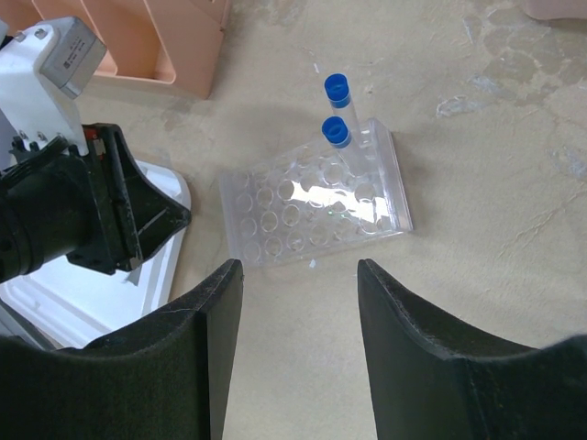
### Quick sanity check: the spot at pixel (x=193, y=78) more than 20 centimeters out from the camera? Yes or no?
Yes

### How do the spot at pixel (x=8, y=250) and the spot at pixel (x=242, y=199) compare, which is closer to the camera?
spot at pixel (x=8, y=250)

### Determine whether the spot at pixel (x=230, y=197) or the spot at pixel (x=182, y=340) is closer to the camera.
spot at pixel (x=182, y=340)

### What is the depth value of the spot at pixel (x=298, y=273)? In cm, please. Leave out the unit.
31.6

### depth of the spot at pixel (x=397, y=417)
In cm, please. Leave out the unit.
8.7

